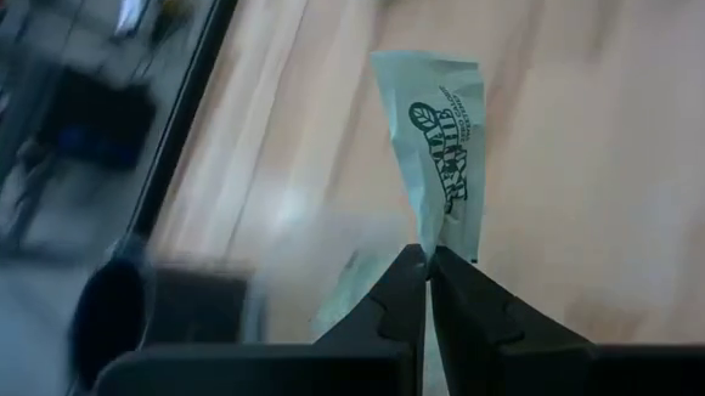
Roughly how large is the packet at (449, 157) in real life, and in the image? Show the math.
Physical span ≈ 6.2 cm
Edge pixels: (422, 52), (476, 259)
Apparent span = √((476 - 422)² + (259 - 52)²) = 214 px
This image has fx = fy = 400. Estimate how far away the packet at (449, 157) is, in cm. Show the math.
Depth = focal length · physical span / apparent span = 400 · 6.2 / 214 = 11.6 cm
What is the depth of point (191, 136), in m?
0.427
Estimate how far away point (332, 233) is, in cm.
28.1
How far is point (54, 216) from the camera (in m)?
2.600
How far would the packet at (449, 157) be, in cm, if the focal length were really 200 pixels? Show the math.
Depth = focal length · physical span / apparent span = 200 · 6.2 / 214 = 5.8 cm
